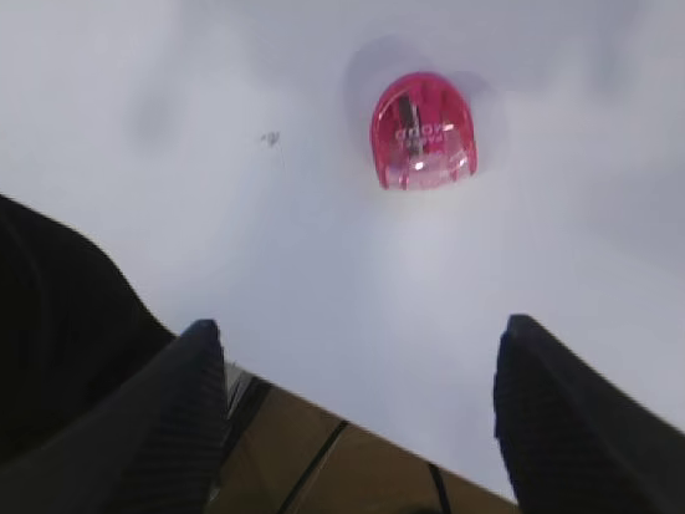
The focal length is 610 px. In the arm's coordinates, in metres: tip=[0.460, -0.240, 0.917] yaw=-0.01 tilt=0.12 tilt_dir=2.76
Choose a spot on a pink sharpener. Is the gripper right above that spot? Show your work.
Pink sharpener: at (422, 132)
Spot straight below the gripper: (383, 169)
Gap right in the picture ~ 0.013 m
Gap up in the picture ~ 0.013 m
Picture right, in the arm's axes = (cos(yaw), sin(yaw)) = (cos(-0.01), sin(-0.01)) = (1.000, -0.010)
Picture up, in the arm's axes = (-sin(yaw), cos(yaw)) = (0.010, 1.000)
Move = gap right * picture right + gap up * picture up = 0.013 * (1.000, -0.010) + 0.013 * (0.010, 1.000) = (0.013, 0.013) m
New position = tip + move = (0.460, -0.240) + (0.013, 0.013) = (0.473, -0.227) m
Distance to move = sqrt(0.013**2 + 0.013**2) = 0.018 m
Lined up (within 0.02 m)? 0.018 < 0.02, so yes
